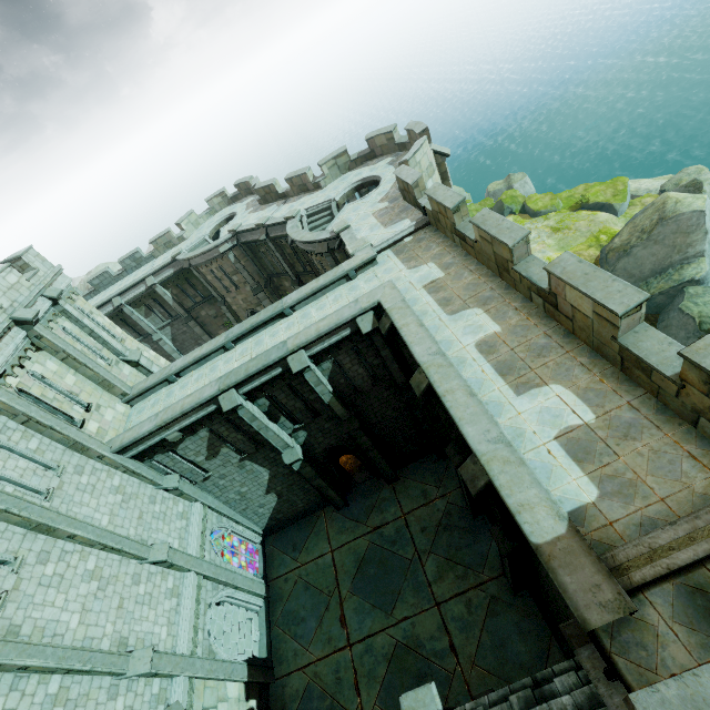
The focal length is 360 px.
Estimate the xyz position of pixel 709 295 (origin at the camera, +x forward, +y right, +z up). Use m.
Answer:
(18.20, 18.17, 3.04)

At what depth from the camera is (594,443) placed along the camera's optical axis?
293 inches

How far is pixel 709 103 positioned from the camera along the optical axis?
51.6 m

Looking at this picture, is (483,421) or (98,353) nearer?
(483,421)

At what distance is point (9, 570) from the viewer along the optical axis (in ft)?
33.0

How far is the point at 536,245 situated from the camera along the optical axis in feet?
84.6

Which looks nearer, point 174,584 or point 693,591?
point 693,591

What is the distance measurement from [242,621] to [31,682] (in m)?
9.10

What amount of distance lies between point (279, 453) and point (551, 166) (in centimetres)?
6225

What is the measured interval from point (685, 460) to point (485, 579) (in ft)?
36.7

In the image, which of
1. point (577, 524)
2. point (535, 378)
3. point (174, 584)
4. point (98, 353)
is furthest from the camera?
point (98, 353)

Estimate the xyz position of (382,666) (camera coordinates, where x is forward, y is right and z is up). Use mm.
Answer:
(14500, 1110, -12710)

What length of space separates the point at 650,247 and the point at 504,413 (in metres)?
18.5

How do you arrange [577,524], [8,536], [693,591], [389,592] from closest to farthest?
[693,591], [577,524], [8,536], [389,592]

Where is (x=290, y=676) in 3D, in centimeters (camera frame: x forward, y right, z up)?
(1567, -287, -1418)

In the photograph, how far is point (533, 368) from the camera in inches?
362

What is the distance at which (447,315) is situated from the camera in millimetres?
11875

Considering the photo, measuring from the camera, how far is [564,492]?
709cm

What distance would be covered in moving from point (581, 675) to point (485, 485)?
11.0 feet

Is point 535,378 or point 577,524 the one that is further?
point 535,378

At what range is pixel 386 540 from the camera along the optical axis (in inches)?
695

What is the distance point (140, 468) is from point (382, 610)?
40.4 feet

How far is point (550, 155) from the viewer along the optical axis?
5631 cm
